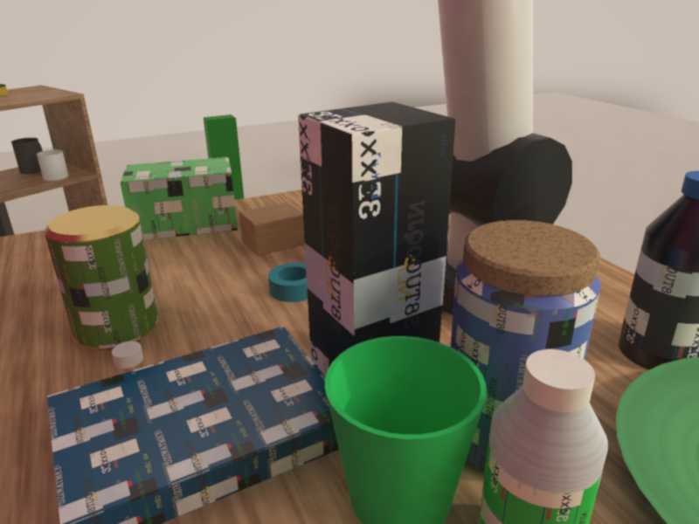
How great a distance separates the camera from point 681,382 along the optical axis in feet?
1.369

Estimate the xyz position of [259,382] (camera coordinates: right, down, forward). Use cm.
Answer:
(-6.6, 8.8, 40.6)

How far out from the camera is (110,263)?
0.456m

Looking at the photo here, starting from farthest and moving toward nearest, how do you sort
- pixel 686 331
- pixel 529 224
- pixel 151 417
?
pixel 686 331 > pixel 151 417 > pixel 529 224

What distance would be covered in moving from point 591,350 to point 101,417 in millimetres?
390

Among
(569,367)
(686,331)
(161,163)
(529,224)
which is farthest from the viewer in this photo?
(161,163)

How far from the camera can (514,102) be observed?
0.451 metres

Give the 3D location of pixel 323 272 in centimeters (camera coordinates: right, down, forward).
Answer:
(-1.8, 0.8, 38.8)

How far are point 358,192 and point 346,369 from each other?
10.5 centimetres

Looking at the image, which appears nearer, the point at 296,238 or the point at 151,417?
the point at 151,417

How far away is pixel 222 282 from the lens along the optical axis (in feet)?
1.966

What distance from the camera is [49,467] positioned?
0.371 metres

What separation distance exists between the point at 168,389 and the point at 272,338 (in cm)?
9.2

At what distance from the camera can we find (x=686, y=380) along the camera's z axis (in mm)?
419

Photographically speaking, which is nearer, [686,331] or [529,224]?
[529,224]

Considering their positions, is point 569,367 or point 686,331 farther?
point 686,331

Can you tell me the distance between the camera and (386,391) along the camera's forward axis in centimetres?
35.3

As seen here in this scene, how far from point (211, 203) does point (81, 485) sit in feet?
1.406

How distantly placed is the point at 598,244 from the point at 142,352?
2585mm

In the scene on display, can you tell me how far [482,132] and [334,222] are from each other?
0.596 ft

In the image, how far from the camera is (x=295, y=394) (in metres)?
0.394

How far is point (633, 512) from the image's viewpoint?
1.096 feet

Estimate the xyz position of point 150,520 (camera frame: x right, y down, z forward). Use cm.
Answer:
(-11.6, 15.0, 32.6)
